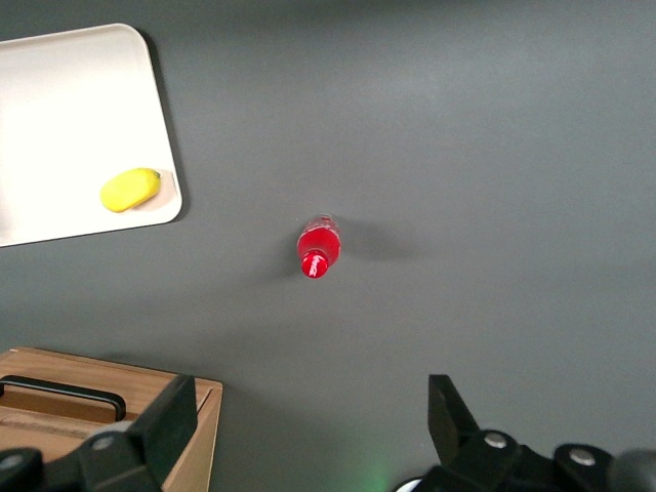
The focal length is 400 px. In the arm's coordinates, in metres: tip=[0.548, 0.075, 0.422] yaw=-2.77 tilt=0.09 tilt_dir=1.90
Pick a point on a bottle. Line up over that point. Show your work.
Bottle: pixel (320, 245)
Going straight down, the gripper lands at: (326, 236)
Offset right in the picture ≈ -0.006 m
Offset up in the picture ≈ -0.005 m
Picture right, in the arm's axes = (cos(yaw), sin(yaw)) = (cos(-2.77), sin(-2.77)) = (-0.932, -0.363)
Picture up, in the arm's axes = (-sin(yaw), cos(yaw)) = (0.363, -0.932)
Move = offset right × picture right + offset up × picture up = -0.006 × (-0.932, -0.363) + (-0.005) × (0.363, -0.932) = (0.004, 0.007) m
New position = tip + move = (0.548, 0.075) + (0.004, 0.007) = (0.552, 0.082) m
Length of the move = √(0.004² + 0.007²) = 0.008 m
Lined up before moving (within 0.02 m)? 0.008 < 0.02, so yes
